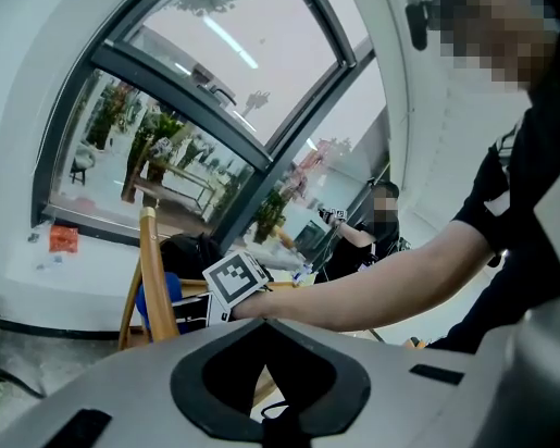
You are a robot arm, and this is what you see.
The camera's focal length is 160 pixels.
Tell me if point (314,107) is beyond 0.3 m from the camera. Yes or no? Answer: Yes
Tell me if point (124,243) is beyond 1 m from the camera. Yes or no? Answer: No
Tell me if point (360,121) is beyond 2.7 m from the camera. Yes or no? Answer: No
